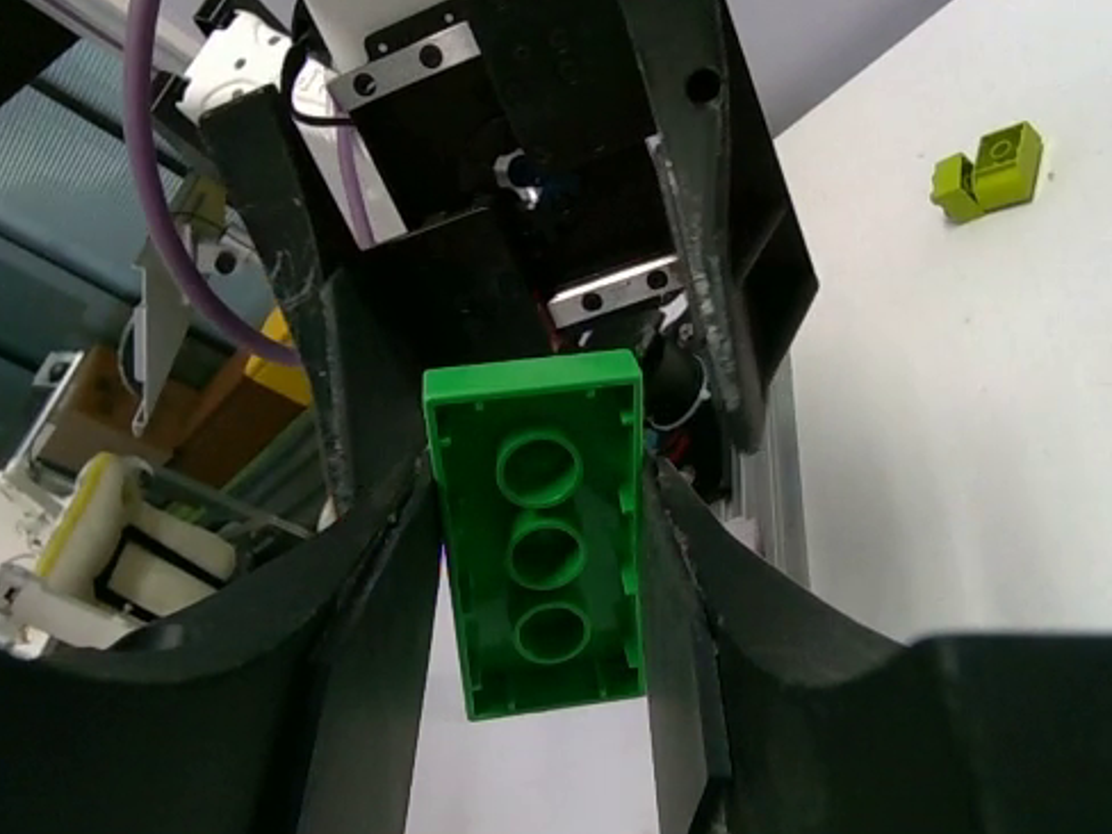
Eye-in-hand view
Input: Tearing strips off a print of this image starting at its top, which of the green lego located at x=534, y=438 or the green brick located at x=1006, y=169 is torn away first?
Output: the green brick
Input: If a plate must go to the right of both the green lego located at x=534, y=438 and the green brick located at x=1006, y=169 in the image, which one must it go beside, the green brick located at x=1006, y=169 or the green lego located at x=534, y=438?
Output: the green brick
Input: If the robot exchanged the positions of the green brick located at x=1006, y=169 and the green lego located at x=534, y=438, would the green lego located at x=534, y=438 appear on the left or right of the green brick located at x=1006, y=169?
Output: right
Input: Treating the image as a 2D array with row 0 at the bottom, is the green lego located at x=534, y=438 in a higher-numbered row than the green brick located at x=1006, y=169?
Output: no
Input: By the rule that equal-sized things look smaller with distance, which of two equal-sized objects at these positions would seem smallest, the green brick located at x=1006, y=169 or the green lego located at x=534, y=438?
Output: the green brick
